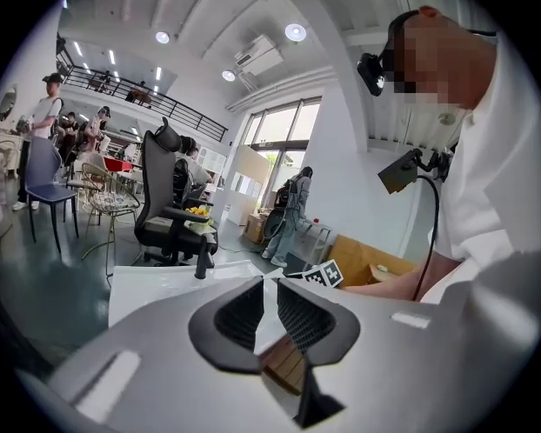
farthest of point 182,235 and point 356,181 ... Point 356,181.
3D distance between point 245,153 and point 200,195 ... 6.5 feet.
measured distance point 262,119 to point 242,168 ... 10.5 feet.
